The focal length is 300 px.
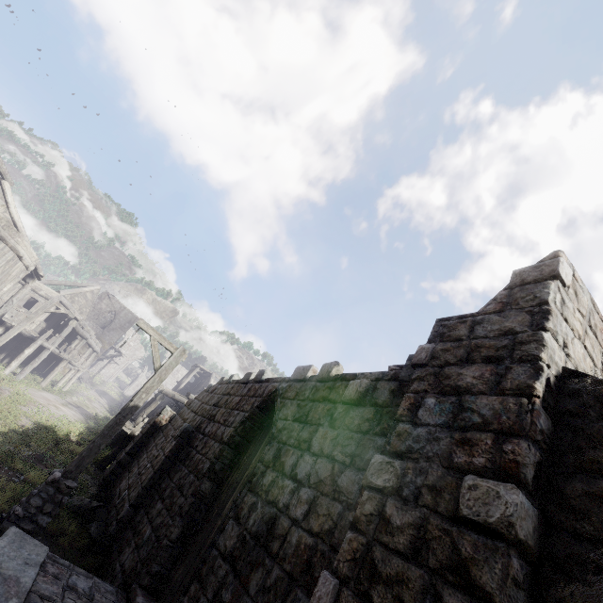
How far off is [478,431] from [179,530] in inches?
244

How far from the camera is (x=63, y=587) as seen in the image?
4.65m

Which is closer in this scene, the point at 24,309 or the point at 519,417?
the point at 519,417

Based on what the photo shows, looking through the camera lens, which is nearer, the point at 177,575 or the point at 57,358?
the point at 177,575

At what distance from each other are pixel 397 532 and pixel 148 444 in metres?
12.8

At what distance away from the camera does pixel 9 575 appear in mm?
4086

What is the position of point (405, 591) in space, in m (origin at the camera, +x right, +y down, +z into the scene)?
(0.72, 1.99, 2.07)

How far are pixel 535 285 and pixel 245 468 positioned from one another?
19.2 feet

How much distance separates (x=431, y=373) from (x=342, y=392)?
1.85 meters

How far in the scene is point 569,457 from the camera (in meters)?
2.17

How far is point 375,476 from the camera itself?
2881 mm

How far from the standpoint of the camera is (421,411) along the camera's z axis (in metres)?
3.09

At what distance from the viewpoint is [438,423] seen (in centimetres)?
285

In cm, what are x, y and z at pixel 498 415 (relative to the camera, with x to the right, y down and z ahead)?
(164, 94, 250)

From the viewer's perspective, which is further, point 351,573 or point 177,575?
point 177,575

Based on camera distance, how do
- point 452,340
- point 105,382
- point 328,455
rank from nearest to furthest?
point 452,340, point 328,455, point 105,382

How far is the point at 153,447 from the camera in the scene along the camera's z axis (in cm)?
1144

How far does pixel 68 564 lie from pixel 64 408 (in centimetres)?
1993

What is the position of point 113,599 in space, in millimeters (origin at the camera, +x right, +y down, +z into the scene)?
(-3237, 5135, 5191)

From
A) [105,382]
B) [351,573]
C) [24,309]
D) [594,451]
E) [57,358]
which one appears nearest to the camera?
[594,451]

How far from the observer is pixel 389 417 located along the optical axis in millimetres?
3783

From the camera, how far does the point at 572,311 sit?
10.3ft

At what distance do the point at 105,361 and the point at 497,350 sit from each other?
70764mm
